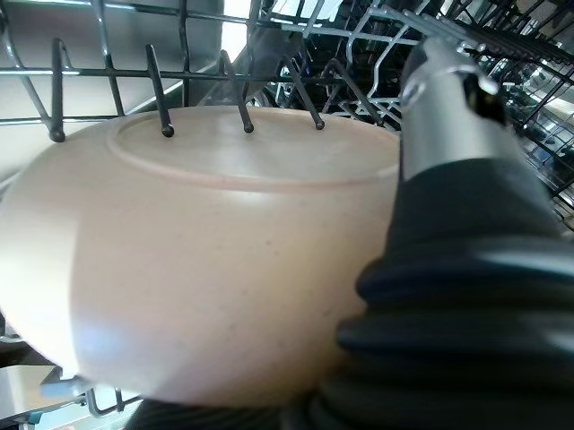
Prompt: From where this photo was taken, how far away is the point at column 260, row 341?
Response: 2.3 inches

